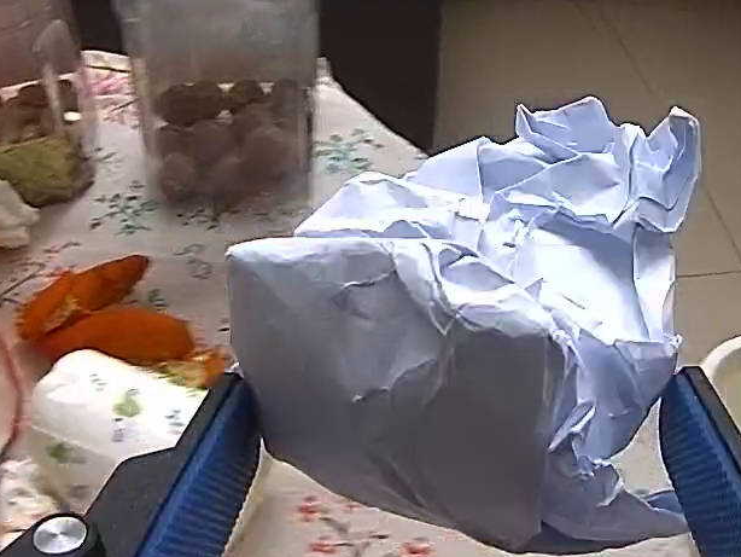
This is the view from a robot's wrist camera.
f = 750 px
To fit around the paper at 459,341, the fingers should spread 6.7 centimeters.
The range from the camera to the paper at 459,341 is 9.4 centimeters.
